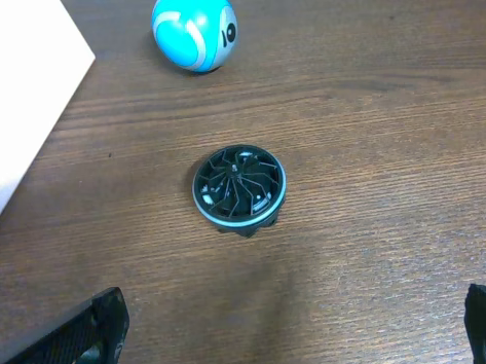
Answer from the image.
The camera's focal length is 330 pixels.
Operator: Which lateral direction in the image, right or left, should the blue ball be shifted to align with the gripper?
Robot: right
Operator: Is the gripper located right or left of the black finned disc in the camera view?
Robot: right
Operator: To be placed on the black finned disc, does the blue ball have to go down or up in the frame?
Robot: down
